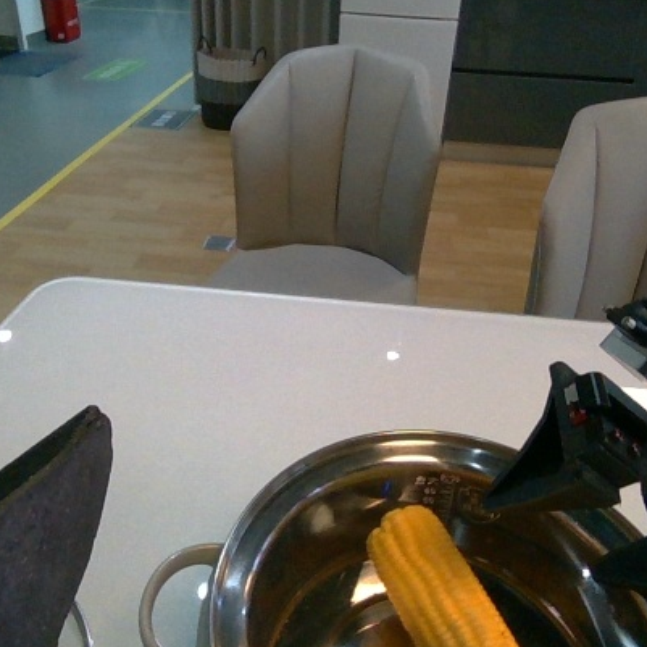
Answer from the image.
How far off is the pot at pixel <223, 599> from the hand's fingertips? (Unit: centimetres) Reply in plain English.
Answer: I estimate 26.2 centimeters.
